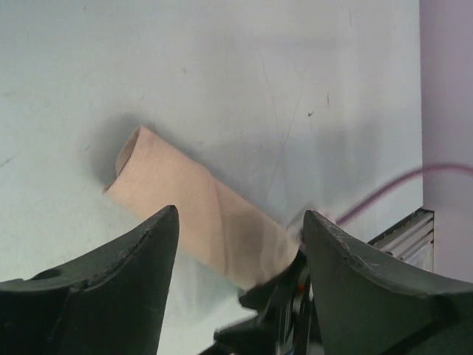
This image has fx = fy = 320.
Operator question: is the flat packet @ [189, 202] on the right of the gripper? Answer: No
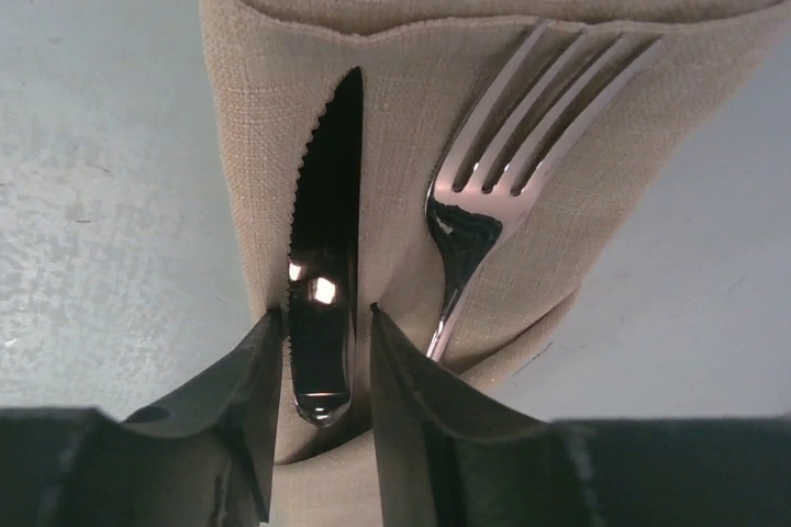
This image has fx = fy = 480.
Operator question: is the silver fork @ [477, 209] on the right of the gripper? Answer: Yes
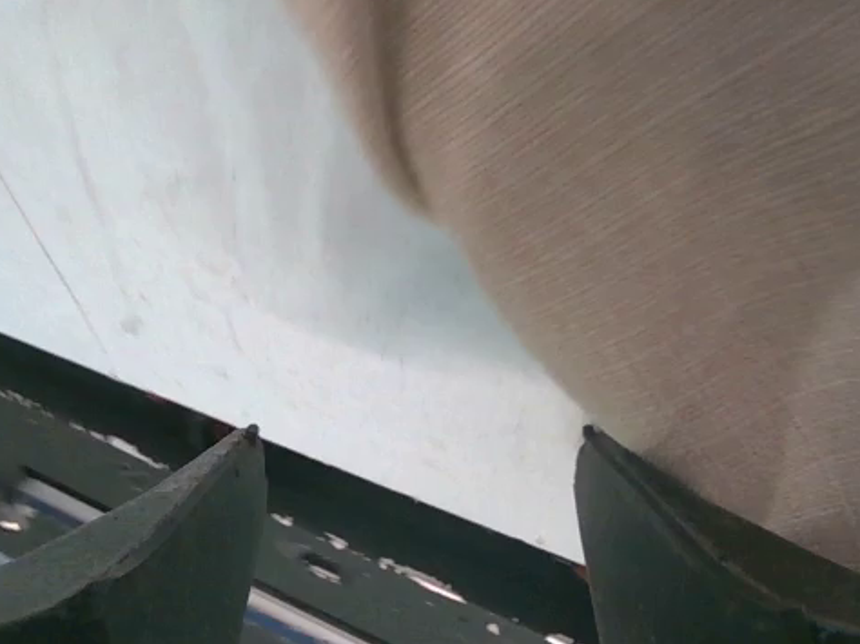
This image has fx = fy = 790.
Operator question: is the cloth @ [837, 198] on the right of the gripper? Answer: Yes
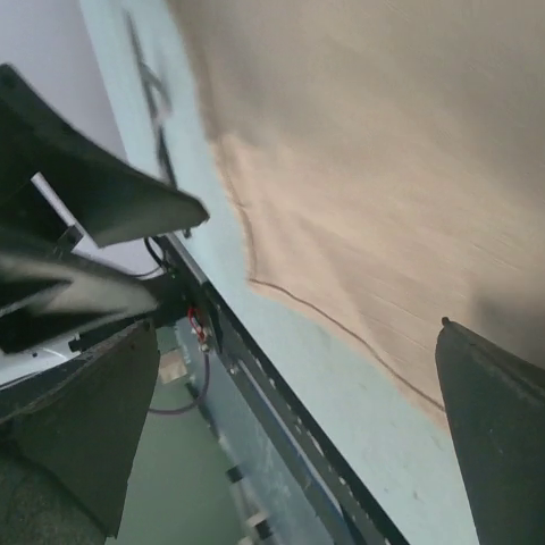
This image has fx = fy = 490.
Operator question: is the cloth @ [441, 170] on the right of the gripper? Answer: Yes
